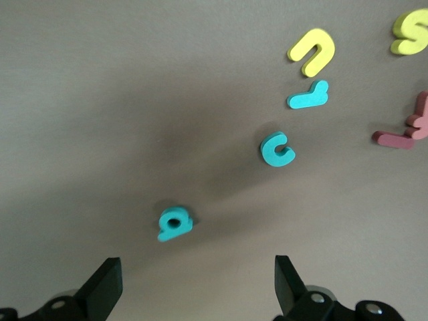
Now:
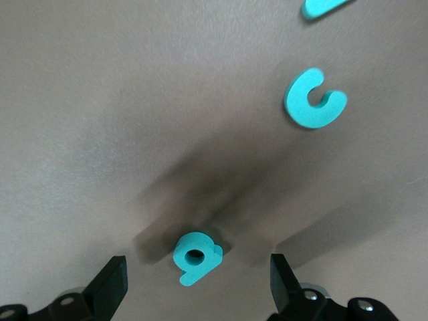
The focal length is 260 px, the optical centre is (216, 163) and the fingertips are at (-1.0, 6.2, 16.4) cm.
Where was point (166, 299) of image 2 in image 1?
[142, 248]
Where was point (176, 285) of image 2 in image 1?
[153, 239]
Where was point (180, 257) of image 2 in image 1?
[163, 222]
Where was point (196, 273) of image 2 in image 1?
[172, 234]
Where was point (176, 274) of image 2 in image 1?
[155, 232]
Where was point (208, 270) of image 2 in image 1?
[180, 233]
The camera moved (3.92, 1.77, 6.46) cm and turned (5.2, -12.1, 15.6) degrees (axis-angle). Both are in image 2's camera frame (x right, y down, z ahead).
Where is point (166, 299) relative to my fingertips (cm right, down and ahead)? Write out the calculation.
Same point in image 1: (142, 248)
Lens distortion: small
With the camera's turn undone = (142, 248) rotated by (-5.2, 12.1, -15.6) degrees = (225, 282)
Disparity in x = 225 - 166 = 59 px
Pixels from centre = 225 - 216 = 9 px
Depth = (focal length * move right - pixels from centre * move ahead) / disparity = (260 * 3.92 - 9 * 6.46) / 59 = (1019.2 - 58.14) / 59 = 961.06 / 59 = 16.3 cm
Right of the camera = (x - centre x) * depth / focal length = (166 - 216) * 16.3 / 260 = -3.1 cm
Down from the camera = (y - centre y) * depth / focal length = (299 - 163) * 16.3 / 260 = 8.5 cm
From the fingertips = (right, down, depth) - fingertips = (-3.1, 8.5, 16.3) - (-1.0, 6.2, 16.4) = (-2.1, 2.3, -0.1) cm
Between the fingers? no
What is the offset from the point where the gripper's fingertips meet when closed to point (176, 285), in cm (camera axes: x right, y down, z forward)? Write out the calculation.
Same point in image 1: (153, 239)
Lens distortion: small
With the camera's turn undone = (153, 239) rotated by (-5.2, 12.1, -15.6) degrees = (233, 270)
Disparity in x = 233 - 176 = 57 px
Pixels from centre = 233 - 216 = 17 px
Depth = (focal length * move right - pixels from centre * move ahead) / disparity = (260 * 3.92 - 17 * 6.46) / 57 = (1019.2 - 109.82) / 57 = 909.38 / 57 = 16.0 cm
Right of the camera = (x - centre x) * depth / focal length = (176 - 216) * 16.0 / 260 = -2.5 cm
Down from the camera = (y - centre y) * depth / focal length = (285 - 163) * 16.0 / 260 = 7.5 cm
From the fingertips = (right, down, depth) - fingertips = (-2.5, 7.5, 16.0) - (-1.0, 6.2, 16.4) = (-1.5, 1.3, -0.4) cm
Between the fingers? maybe
